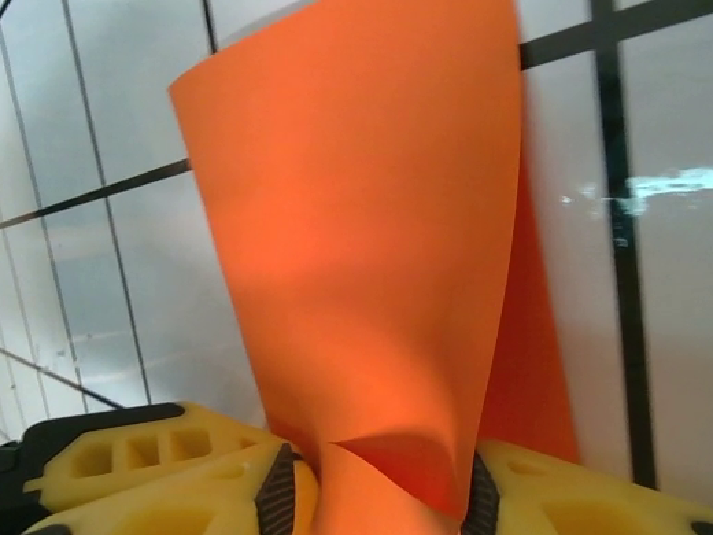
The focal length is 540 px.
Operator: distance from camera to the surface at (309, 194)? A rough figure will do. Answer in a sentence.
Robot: Along the camera's viewing axis, the surface at (309, 194) is 0.12 meters out.
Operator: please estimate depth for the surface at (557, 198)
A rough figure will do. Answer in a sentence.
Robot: The camera sees the surface at (557, 198) at a depth of 0.08 meters.
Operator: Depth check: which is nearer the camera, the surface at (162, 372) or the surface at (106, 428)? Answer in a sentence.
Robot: Between the surface at (162, 372) and the surface at (106, 428), the one more in the foreground is the surface at (106, 428).
